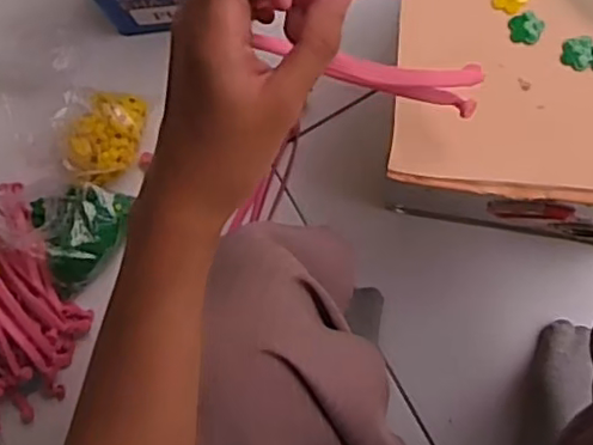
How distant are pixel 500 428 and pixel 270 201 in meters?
0.322

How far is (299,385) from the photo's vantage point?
1.173 feet

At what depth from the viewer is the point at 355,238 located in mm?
761

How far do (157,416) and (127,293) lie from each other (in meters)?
0.058

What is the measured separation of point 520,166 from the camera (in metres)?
0.490

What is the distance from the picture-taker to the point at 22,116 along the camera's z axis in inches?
30.04

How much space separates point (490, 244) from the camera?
751 millimetres

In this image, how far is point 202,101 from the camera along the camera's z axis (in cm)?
27.7

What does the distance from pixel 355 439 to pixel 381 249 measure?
1.264 ft

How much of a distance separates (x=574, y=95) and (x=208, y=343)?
0.313 m

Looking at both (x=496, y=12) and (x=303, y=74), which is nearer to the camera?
(x=303, y=74)

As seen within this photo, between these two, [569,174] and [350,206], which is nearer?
[569,174]

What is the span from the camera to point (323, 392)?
0.363m

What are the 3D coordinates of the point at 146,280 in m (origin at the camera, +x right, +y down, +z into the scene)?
(-0.065, 0.025, 0.313)

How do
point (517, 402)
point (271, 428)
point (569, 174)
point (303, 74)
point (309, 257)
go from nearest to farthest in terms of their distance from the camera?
point (303, 74) → point (271, 428) → point (569, 174) → point (309, 257) → point (517, 402)

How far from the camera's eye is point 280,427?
36.1cm

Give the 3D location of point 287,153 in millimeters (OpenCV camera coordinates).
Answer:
(-9, -71, 758)

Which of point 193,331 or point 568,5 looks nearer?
point 193,331

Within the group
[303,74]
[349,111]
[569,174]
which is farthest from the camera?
[349,111]

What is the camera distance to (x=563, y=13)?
0.503 metres

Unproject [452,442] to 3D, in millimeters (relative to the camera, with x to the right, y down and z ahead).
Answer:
(153, 215, 691)

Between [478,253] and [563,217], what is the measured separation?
0.156m

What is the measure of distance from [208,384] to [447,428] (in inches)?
16.46
